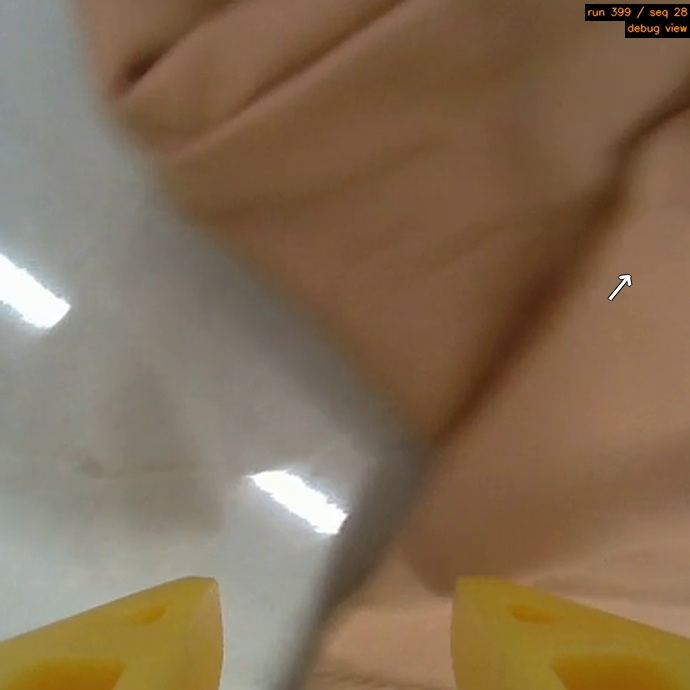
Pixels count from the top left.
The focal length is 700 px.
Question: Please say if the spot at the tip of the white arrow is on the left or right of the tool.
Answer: right

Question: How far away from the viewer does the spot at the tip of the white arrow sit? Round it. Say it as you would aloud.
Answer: ten centimetres

